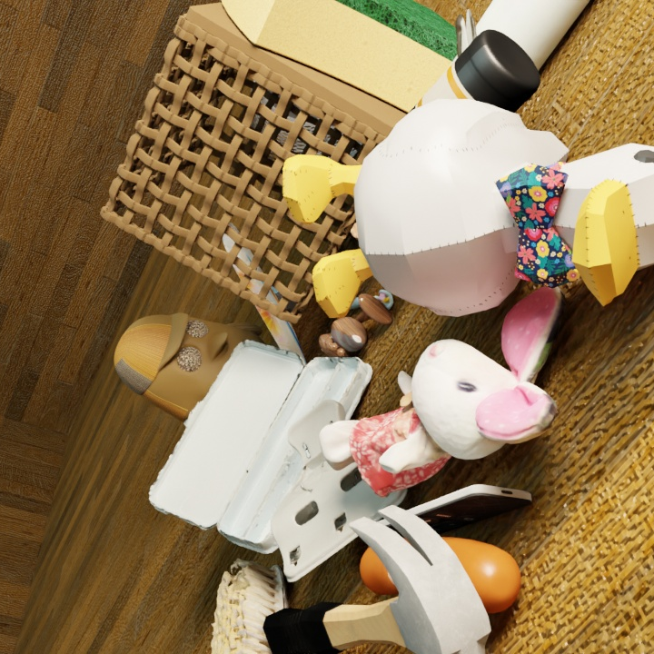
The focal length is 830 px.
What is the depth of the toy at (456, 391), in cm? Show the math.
Endpoints: (320, 444), (556, 325)
Real size ≈ 17.8 cm
Apparent size = √((556 − 320)² + (444 − 325)²) = 264 px
Distance = focal length × real size ÷ apparent size = 830 × 17.8 ÷ 264 = 56.0 cm
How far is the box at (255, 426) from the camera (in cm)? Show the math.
Endpoints: (354, 358), (246, 548)
Real size ≈ 21.6 cm
Apparent size = √((354 − 246)² + (548 − 358)²) = 219 px
Distance = focal length × real size ÷ apparent size = 830 × 21.6 ÷ 219 = 81.9 cm
